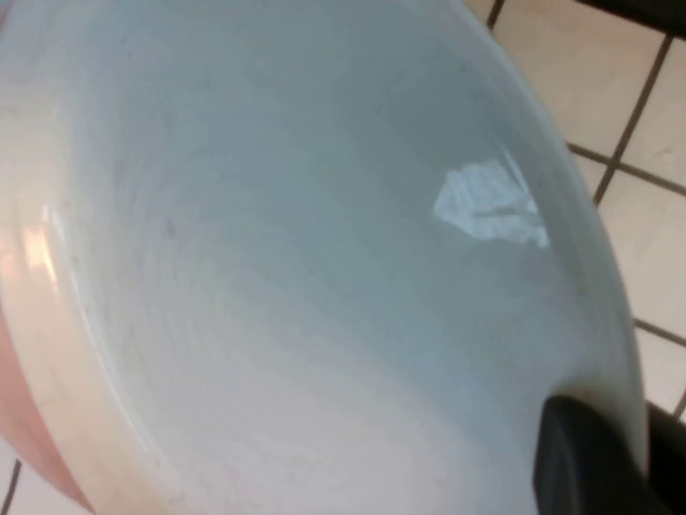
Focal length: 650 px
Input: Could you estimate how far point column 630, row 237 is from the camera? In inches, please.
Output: 8.1 in
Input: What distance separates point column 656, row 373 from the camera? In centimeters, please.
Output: 21.0 cm
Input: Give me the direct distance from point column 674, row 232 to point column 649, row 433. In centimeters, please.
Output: 12.5 cm
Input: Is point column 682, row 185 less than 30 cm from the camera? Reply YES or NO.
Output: YES
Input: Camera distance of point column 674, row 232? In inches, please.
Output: 8.0 in
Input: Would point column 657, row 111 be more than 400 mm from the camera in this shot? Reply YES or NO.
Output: NO
